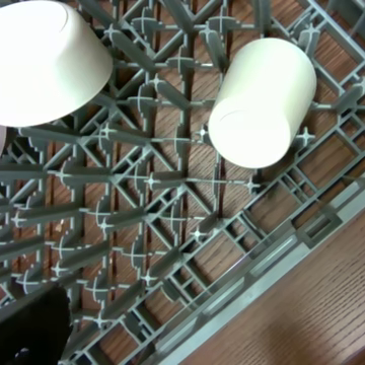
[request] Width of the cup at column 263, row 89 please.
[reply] roughly 0.060m
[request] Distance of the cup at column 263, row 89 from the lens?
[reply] roughly 0.211m
